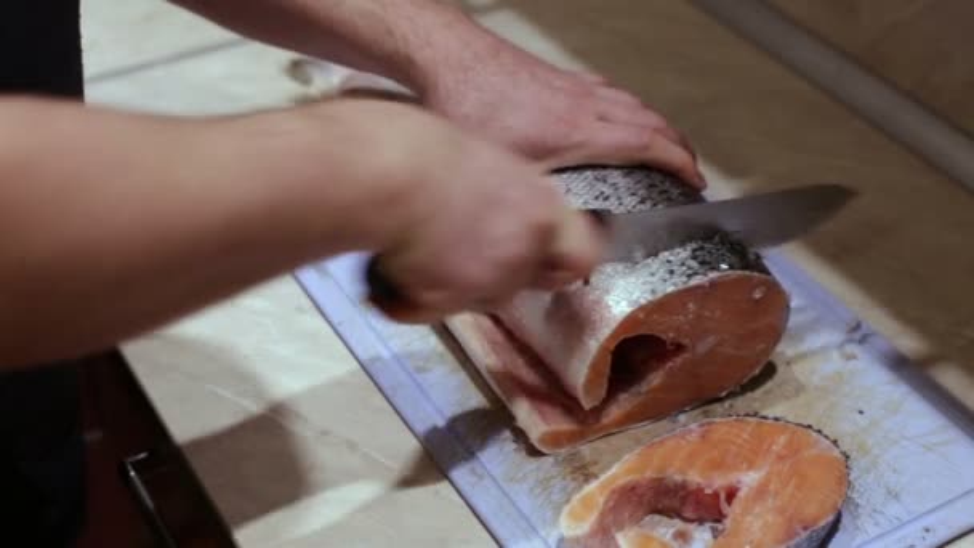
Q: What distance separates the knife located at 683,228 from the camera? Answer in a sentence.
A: In camera coordinates, the knife located at 683,228 has a depth of 124 centimetres.
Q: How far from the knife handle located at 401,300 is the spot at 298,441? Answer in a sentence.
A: The spot at 298,441 and the knife handle located at 401,300 sit about 29 centimetres from each other.
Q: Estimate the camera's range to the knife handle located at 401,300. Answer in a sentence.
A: In camera coordinates, the knife handle located at 401,300 has a depth of 100 centimetres.
